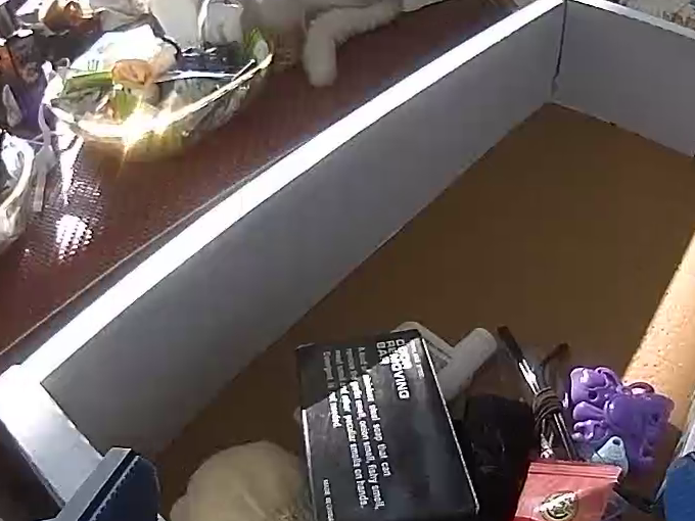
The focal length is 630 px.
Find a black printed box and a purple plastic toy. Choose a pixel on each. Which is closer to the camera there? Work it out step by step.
Black printed box: pixel (384, 450), depth ≈ 23.1 cm
Purple plastic toy: pixel (610, 414), depth ≈ 28.5 cm
Comparison: 23.1 < 28.5
Closer: black printed box
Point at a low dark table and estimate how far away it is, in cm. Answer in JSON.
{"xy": [93, 245], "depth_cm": 51.1}
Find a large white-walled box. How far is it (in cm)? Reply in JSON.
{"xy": [257, 225], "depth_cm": 28.5}
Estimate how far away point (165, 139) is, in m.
0.558
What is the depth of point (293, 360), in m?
0.334
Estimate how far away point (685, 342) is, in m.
0.338
